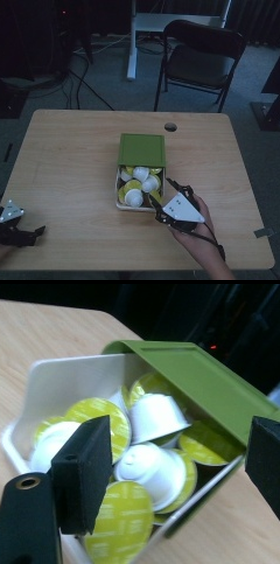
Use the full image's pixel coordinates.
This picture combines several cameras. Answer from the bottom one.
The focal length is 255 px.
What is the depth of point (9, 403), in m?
0.287
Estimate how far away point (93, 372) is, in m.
0.213
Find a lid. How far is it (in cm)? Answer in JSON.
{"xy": [200, 382], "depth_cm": 22.9}
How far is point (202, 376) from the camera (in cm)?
24.4
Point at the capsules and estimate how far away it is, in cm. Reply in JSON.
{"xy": [153, 415], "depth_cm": 19.2}
